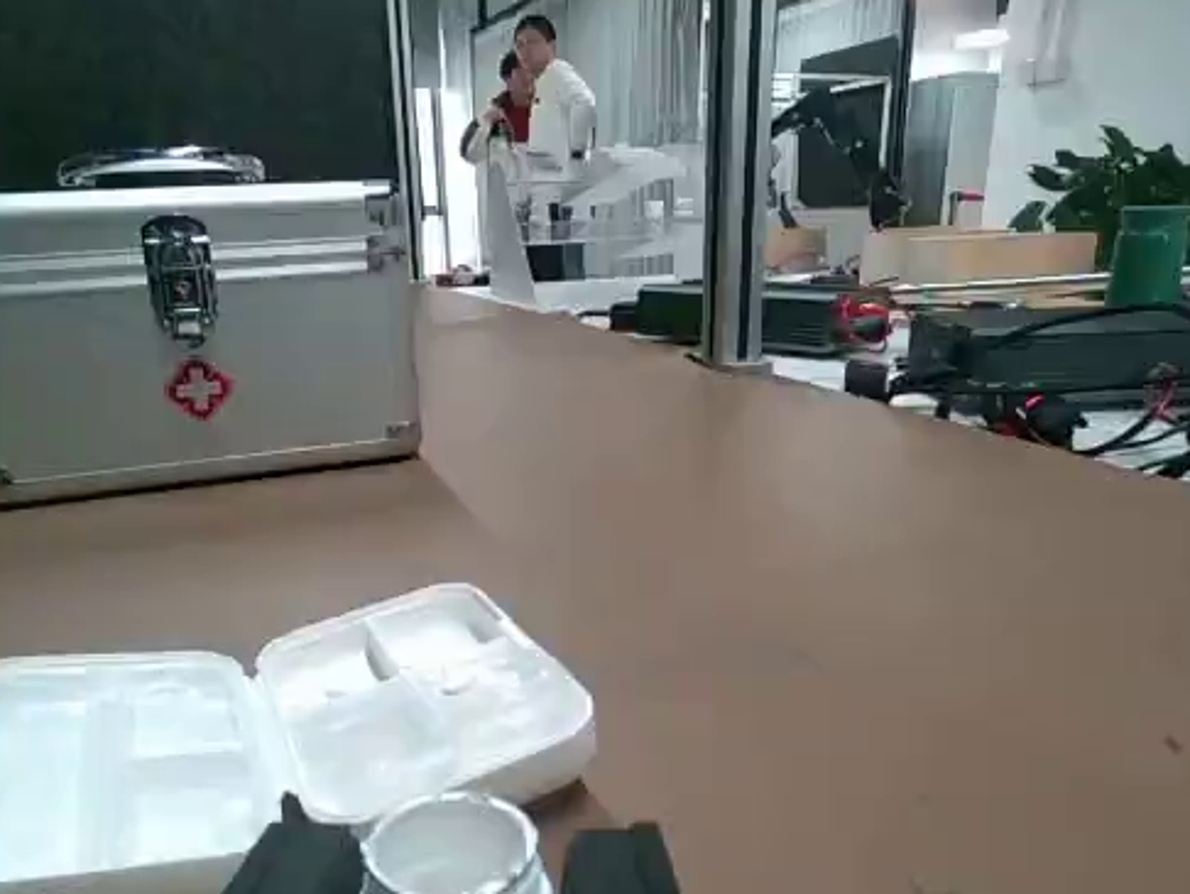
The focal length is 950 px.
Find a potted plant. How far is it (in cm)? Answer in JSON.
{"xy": [1130, 177], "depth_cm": 332.5}
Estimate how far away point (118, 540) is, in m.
0.455
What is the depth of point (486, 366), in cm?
88.9
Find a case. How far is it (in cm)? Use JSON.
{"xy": [150, 336], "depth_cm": 49.8}
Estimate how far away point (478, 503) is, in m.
0.489
